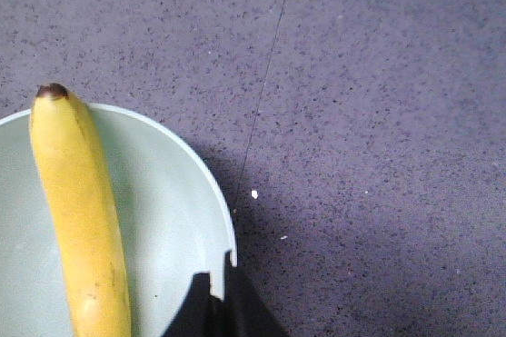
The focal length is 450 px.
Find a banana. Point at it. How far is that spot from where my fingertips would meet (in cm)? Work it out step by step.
Where the fingertips would meet: pixel (223, 305), depth ≈ 11.7 cm
Banana: pixel (68, 154), depth ≈ 25.1 cm
Ahead = object depth - fingertip depth = 25.1 - 11.7 = 13.4 cm
Right of the fingertips ≈ -8.3 cm
Down from the fingertips ≈ -4.8 cm
Distance = √(ahead² + right² + down²) = √(13.4² + (-8.3)² + (-4.8)²) = 16.5 cm
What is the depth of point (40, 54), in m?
0.39
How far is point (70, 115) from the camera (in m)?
0.25
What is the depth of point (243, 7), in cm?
39.2
